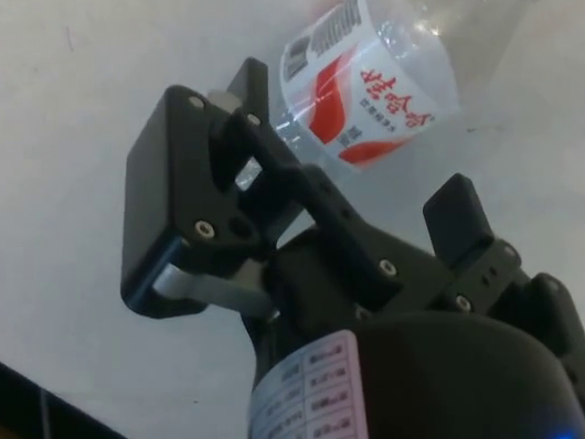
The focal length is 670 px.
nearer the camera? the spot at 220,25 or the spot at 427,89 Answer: It's the spot at 427,89.
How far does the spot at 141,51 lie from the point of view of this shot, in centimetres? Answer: Maybe 33.2cm.
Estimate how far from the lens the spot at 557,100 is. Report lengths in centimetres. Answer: It's about 33.8cm away.
